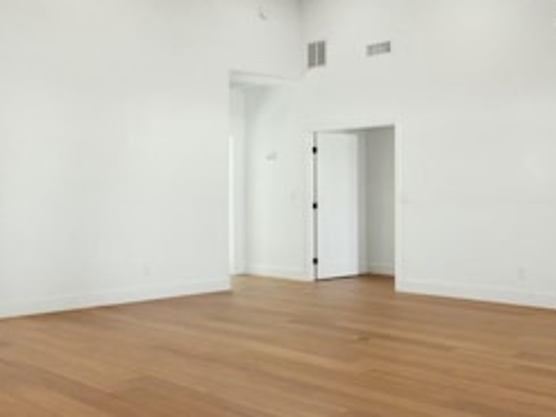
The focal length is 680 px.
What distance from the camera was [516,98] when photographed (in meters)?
7.61

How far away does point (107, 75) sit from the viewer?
8.14 m

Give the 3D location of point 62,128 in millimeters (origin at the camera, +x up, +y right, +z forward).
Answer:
(902, -2348, 7831)

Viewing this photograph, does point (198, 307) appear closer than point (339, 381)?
No

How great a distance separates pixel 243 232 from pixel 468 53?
4.89 m

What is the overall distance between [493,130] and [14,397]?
5.76 meters

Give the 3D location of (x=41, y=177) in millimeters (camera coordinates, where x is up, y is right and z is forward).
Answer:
(340, -2514, 7686)

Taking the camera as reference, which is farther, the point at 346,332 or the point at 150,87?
the point at 150,87

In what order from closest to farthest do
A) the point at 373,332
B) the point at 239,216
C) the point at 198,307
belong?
the point at 373,332
the point at 198,307
the point at 239,216

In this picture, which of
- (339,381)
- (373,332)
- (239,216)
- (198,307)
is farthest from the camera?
(239,216)

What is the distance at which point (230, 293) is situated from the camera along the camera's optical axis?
8958 mm

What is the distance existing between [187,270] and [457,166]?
3.67 metres

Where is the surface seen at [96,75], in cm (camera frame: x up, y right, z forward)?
(153, -204, 806)

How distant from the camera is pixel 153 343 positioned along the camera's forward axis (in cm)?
604

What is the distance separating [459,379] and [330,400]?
1.01 meters

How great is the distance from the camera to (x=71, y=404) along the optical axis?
4.36 m

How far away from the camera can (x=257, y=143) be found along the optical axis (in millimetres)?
11021

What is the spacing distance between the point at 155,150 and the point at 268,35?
8.35 feet

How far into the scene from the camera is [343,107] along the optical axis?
955cm

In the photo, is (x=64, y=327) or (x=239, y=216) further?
(x=239, y=216)

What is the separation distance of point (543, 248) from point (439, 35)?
2985 millimetres

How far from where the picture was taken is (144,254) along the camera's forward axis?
27.8ft

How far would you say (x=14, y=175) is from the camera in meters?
7.49
